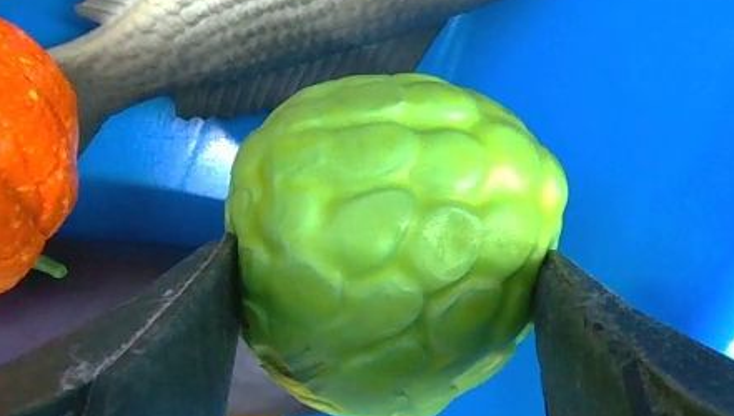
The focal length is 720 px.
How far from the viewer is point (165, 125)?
0.21 m

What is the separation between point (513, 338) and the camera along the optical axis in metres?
0.10

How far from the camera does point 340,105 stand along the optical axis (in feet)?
0.44

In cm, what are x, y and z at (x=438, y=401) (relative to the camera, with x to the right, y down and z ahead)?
(1.3, 3.5, 13.2)

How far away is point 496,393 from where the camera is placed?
172 mm

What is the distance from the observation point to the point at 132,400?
0.07 meters

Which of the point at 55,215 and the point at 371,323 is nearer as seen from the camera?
the point at 371,323

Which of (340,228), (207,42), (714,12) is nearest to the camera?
(340,228)

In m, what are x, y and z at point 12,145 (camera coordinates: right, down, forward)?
(-0.070, -0.012, 0.144)

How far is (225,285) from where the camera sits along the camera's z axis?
125 mm

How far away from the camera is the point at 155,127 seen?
0.21m

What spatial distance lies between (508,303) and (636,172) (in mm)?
63

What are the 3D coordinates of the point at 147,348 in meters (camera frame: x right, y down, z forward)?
(-0.028, 0.018, 0.093)

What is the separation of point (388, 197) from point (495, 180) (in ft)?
0.06

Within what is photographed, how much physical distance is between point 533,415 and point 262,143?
73mm

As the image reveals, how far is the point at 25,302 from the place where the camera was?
0.604 feet

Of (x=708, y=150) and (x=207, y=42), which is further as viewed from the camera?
(x=207, y=42)

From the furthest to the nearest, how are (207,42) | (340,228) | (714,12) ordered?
(207,42) → (714,12) → (340,228)

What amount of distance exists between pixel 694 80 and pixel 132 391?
0.402 ft

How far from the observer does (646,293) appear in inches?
5.64

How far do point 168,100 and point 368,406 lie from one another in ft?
0.38

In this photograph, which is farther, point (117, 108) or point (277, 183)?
point (117, 108)

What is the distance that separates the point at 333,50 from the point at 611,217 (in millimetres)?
86
